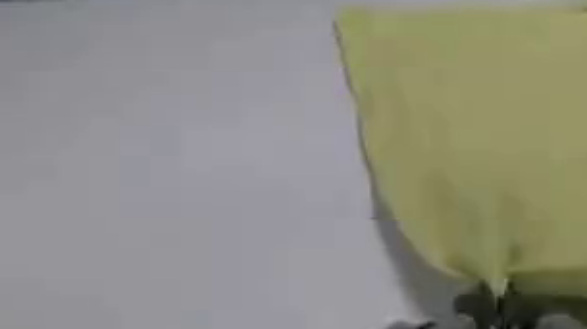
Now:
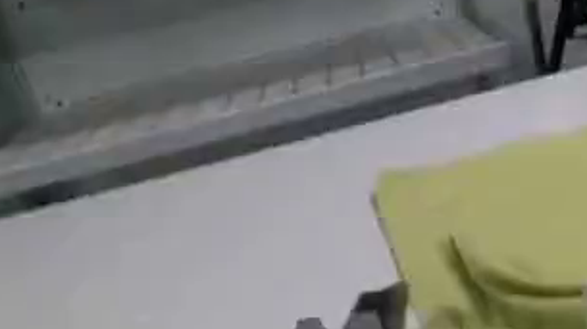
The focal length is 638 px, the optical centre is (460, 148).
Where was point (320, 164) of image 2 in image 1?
[291, 6]
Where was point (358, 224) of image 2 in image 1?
[317, 54]
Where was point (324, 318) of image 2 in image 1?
[279, 110]
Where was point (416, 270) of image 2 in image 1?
[359, 90]
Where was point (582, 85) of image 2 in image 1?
out of view
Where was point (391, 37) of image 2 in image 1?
out of view
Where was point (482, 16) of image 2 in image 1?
out of view
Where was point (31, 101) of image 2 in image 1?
out of view
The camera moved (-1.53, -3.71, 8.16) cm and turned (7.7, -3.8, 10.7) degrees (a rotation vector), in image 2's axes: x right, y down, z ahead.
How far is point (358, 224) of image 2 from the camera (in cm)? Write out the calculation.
Same point in image 1: (317, 54)
Lens distortion: small
Without the rotation = (317, 54) rotated by (-7.7, 3.8, -10.7) degrees = (355, 164)
Disparity in y = 164 - 224 = -60 px
Pixels from centre = 164 - 148 = 16 px
Depth = (focal length * move down - pixels from centre * move ahead) / disparity = (638 * (-3.71) - 16 * 8.16) / (-60) = (-2366.98 - 130.56) / (-60) = -2497.54 / (-60) = 41.6 cm
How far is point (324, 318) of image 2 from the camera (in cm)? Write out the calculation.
Same point in image 1: (279, 110)
Lens distortion: small
Without the rotation = (279, 110) rotated by (-7.7, 3.8, -10.7) degrees = (327, 225)
Disparity in y = 225 - 318 = -93 px
Pixels from centre = 225 - 148 = 77 px
Depth = (focal length * move down - pixels from centre * move ahead) / disparity = (638 * (-3.71) - 77 * 8.16) / (-93) = (-2366.98 - 628.32) / (-93) = -2995.3 / (-93) = 32.2 cm
